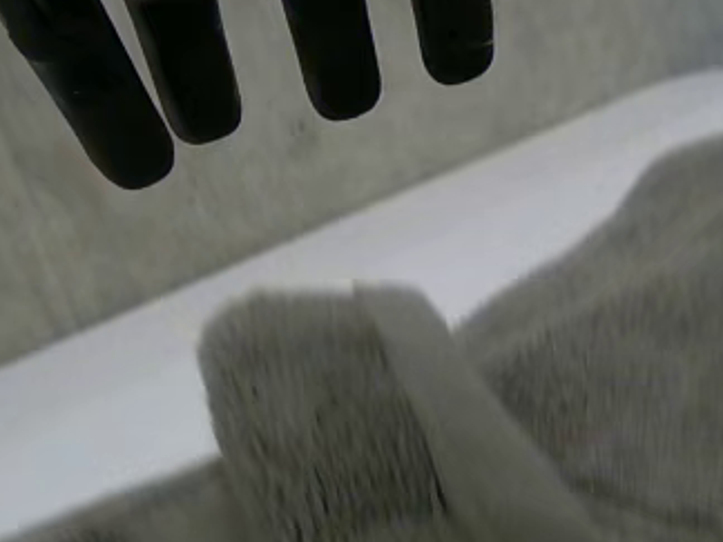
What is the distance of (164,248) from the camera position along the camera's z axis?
630 mm

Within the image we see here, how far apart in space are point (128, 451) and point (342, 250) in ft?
0.83

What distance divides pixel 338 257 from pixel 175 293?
12.6cm

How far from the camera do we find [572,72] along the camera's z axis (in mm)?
835

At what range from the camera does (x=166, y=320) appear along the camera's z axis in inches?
22.30

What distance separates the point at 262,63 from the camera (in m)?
0.66

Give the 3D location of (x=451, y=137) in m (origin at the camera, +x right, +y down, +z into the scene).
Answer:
(0.079, -0.115, 0.761)

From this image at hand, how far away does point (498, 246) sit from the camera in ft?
1.65

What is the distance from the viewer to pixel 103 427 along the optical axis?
41.7cm

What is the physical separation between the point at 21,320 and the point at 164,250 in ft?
0.34

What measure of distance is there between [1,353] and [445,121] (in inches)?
15.48

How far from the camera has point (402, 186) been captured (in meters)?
0.73

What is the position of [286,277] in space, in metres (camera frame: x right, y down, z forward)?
(-0.048, 0.005, 0.583)

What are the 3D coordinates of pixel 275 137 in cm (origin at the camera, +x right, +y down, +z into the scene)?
(-6.3, -9.9, 67.1)

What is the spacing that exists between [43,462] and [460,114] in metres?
0.48

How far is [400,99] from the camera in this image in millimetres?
730

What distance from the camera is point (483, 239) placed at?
52.2 centimetres
